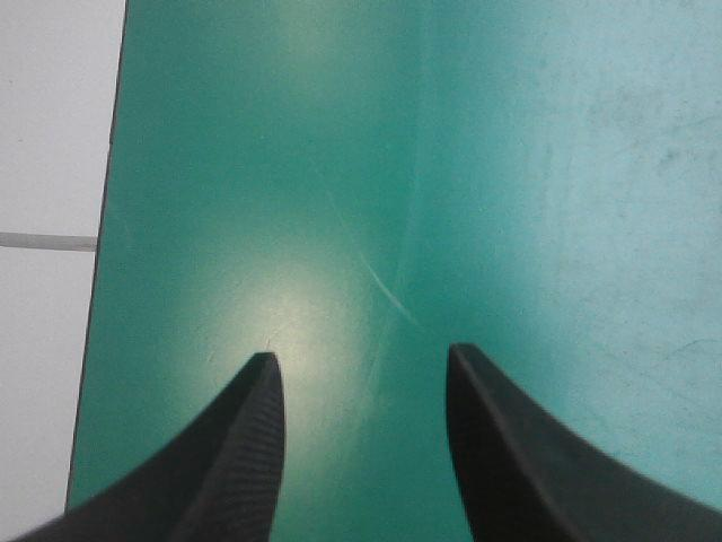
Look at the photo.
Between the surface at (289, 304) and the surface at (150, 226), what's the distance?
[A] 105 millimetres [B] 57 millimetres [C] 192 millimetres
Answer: A
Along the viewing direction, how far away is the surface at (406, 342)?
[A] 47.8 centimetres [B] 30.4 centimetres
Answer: B
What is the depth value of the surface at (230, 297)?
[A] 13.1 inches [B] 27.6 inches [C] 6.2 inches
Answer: A
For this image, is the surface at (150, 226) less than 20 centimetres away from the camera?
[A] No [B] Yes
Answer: A
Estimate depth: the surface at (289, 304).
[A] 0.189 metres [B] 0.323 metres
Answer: B
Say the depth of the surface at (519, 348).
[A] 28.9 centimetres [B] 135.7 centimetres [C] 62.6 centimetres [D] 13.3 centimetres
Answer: A
